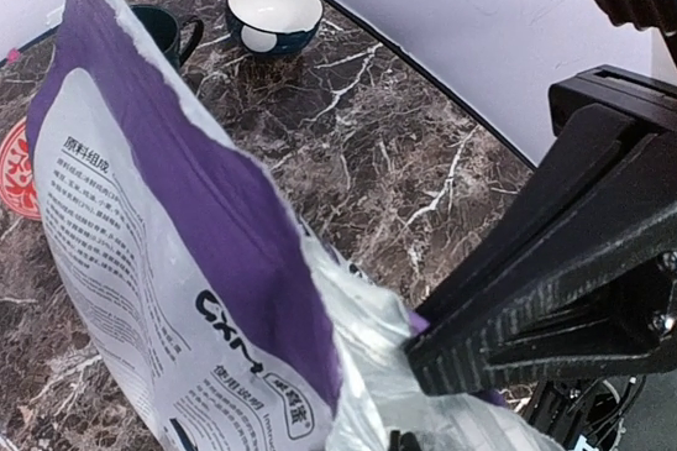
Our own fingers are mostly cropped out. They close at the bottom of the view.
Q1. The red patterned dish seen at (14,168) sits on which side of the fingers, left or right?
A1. left

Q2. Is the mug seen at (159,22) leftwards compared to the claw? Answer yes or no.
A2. yes

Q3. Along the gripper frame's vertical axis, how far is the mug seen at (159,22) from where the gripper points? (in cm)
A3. up 12.9 centimeters

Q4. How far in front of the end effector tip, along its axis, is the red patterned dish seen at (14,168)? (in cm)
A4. 20.8 centimeters

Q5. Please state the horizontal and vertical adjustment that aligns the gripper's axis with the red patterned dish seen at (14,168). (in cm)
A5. left 32.5 centimeters and up 2.1 centimeters

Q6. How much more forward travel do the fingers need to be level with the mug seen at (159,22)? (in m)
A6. 0.341 meters

